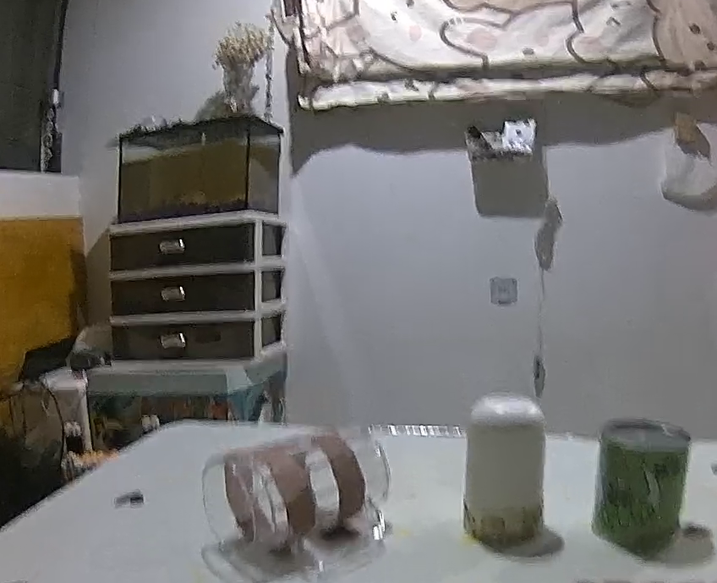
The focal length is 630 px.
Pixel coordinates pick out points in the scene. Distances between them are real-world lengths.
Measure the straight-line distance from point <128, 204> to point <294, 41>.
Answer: 48.2 centimeters
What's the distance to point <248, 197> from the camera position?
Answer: 120.2 centimeters
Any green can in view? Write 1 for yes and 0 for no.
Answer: 1
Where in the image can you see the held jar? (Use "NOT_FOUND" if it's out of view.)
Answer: NOT_FOUND
